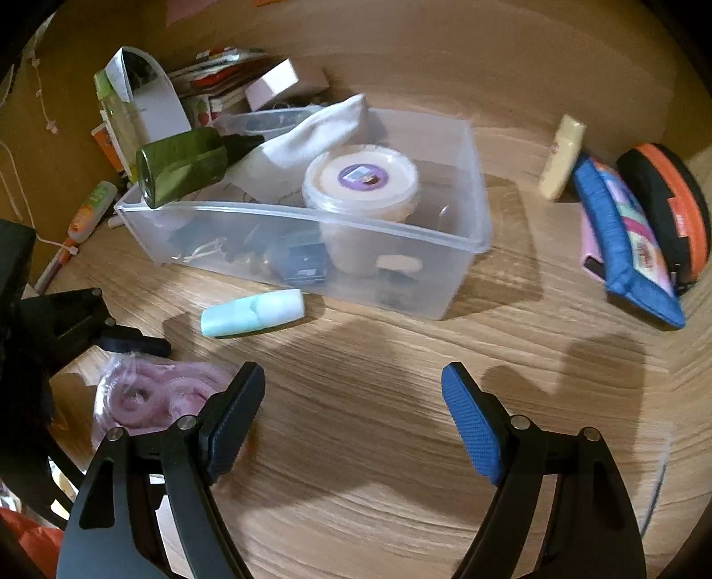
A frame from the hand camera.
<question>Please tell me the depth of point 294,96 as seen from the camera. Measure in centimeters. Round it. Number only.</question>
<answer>24</answer>
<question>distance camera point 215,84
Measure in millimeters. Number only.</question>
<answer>195</answer>
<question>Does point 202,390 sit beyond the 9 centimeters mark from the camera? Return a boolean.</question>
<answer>True</answer>
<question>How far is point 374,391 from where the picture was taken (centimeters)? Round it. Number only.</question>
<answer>14</answer>
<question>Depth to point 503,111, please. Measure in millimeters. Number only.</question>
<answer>218</answer>
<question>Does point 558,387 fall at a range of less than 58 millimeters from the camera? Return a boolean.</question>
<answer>False</answer>
